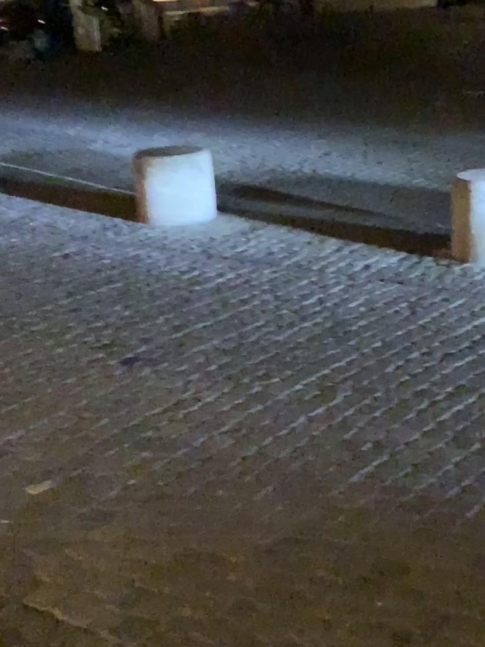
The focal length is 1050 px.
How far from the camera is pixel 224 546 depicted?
279cm

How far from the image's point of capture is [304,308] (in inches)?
189

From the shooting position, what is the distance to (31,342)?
4522 mm

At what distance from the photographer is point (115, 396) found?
3.86 metres

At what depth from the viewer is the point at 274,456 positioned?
129 inches

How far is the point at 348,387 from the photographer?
381 centimetres

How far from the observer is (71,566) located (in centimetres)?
276

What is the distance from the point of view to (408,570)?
260 centimetres
